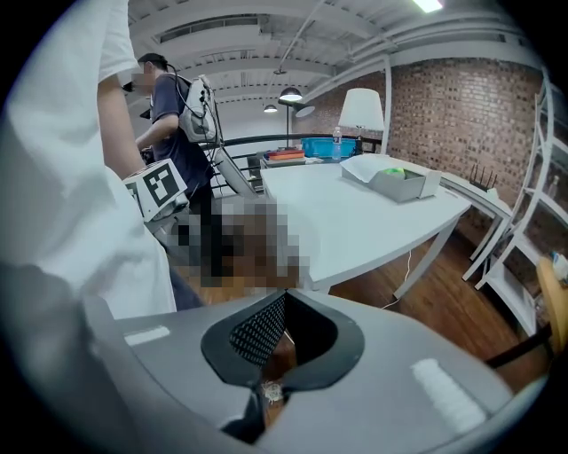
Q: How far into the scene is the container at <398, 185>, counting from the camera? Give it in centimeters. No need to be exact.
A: 25 cm
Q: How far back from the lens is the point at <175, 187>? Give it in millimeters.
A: 177 mm
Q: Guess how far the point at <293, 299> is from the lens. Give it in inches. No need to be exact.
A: 4 in
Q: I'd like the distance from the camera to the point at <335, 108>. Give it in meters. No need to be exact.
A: 2.68 m
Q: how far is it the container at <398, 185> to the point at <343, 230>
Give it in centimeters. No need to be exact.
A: 21 cm
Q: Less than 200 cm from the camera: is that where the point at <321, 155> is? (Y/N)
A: Y
